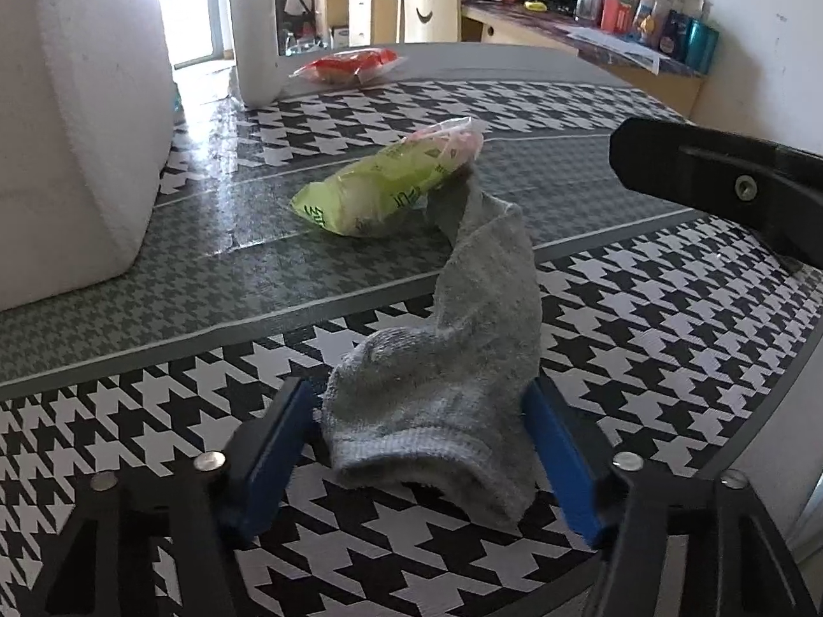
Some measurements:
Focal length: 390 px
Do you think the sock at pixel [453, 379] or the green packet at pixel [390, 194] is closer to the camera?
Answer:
sock
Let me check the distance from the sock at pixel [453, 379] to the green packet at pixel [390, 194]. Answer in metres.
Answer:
0.079
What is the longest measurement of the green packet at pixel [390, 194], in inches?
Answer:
3.3
